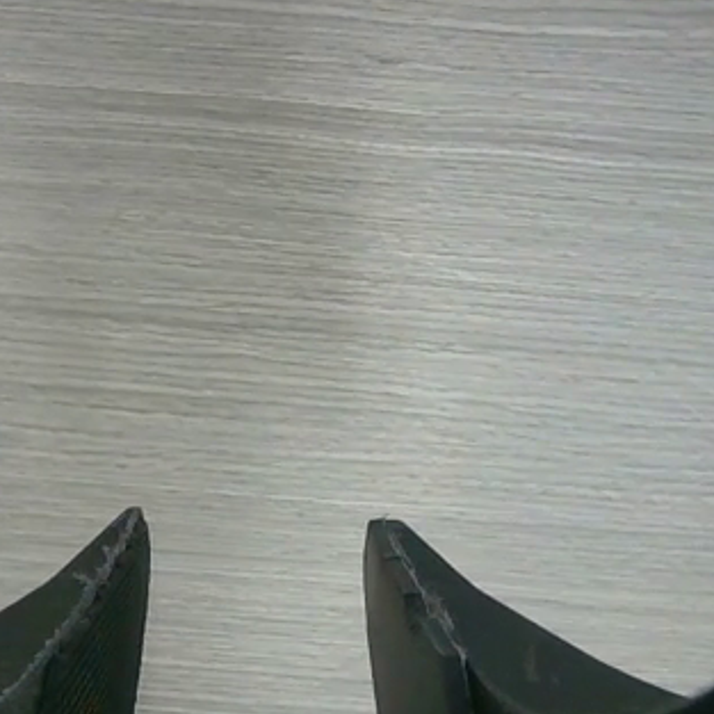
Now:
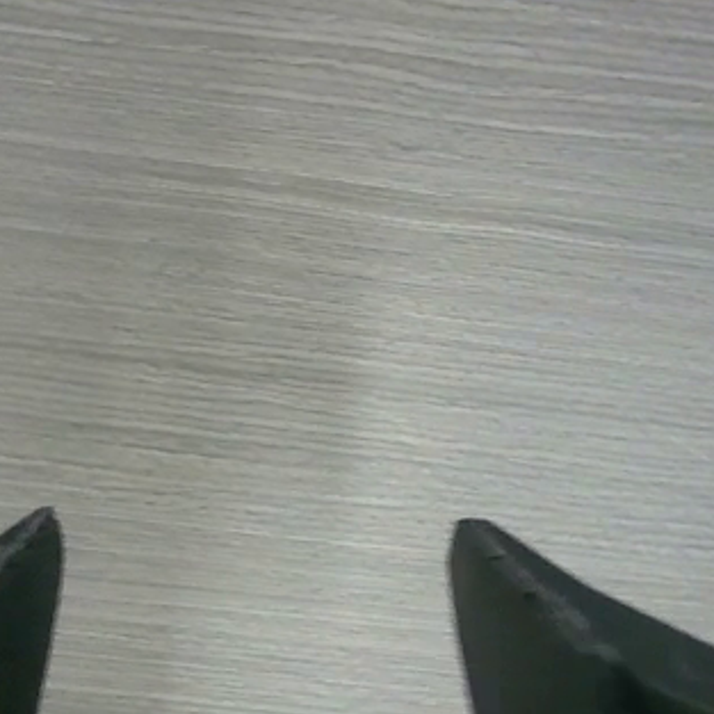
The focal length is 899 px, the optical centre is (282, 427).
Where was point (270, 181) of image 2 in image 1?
[231, 107]
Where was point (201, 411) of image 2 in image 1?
[171, 367]
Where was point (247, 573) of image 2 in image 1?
[230, 535]
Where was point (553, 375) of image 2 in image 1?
[557, 314]
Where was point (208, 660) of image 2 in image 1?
[194, 623]
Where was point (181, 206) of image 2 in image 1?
[134, 141]
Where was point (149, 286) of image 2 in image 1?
[105, 233]
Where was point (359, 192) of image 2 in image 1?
[333, 116]
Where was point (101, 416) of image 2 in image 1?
[64, 376]
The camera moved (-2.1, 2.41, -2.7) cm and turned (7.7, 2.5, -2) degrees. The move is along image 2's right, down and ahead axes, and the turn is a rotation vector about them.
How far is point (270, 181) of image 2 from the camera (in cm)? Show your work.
Match in image 1: (231, 107)
Lens distortion: small
With the camera's turn undone = (231, 107) rotated by (-7.7, -2.5, 2) degrees = (203, 235)
Disparity in x = 203 - 270 = -67 px
Pixels from centre = 203 - 282 = -79 px
Depth = (focal length × move right - pixels from centre × move ahead) / disparity = (899 × (-2.1) - (-79) × (-2.7)) / (-67) = (-1887.9 - 213.3) / (-67) = -2101.2 / (-67) = 31.4 cm
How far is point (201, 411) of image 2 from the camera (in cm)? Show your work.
Match in image 1: (171, 367)
Lens distortion: small
With the camera's turn undone = (171, 367) rotated by (-7.7, -2.5, 2) degrees = (131, 483)
Disparity in y = 483 - 411 = 72 px
Pixels from centre = 483 - 427 = 56 px
Depth = (focal length × move down - pixels from centre × move ahead) / disparity = (899 × 2.41 - 56 × (-2.7)) / 72 = (2166.59 - (-151.2)) / 72 = 2317.79 / 72 = 32.2 cm
